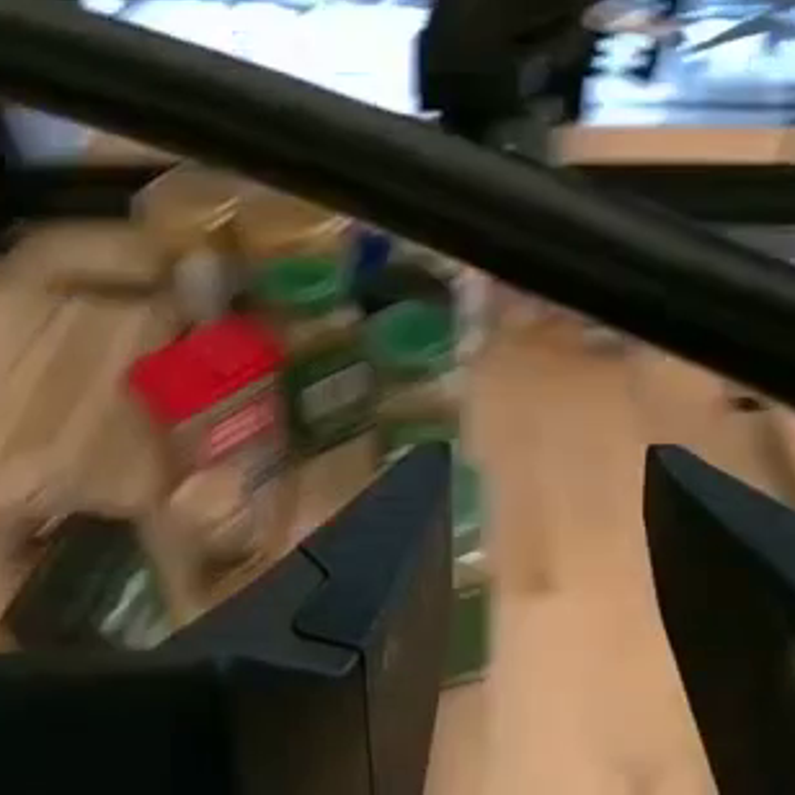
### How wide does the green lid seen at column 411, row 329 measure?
0.04 m

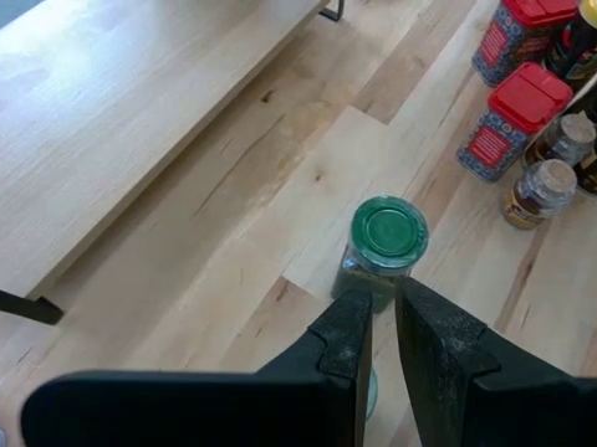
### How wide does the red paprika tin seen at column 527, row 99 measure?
0.04 m

